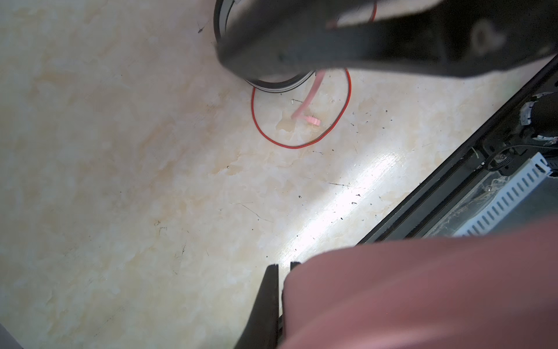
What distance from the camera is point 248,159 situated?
0.317m

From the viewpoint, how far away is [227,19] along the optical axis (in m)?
0.293

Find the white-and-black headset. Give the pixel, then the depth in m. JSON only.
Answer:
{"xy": [272, 86], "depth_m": 0.279}

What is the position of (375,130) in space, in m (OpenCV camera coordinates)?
(0.154, -0.055, 0.321)

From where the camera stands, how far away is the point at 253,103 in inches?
12.42

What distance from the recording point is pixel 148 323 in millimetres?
319

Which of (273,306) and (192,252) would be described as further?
(192,252)

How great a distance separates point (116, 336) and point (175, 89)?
1.271 feet

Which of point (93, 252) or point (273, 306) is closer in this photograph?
point (273, 306)

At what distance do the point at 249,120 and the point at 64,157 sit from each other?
299 mm

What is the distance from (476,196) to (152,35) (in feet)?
1.906

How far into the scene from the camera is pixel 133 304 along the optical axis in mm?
318

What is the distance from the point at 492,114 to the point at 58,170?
0.716 meters

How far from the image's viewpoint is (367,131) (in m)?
0.321

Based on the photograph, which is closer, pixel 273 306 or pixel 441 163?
pixel 273 306

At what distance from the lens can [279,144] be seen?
317 millimetres

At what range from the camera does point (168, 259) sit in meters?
0.318

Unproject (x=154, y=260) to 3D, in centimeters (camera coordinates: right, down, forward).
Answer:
(-20.8, 14.3, 31.7)
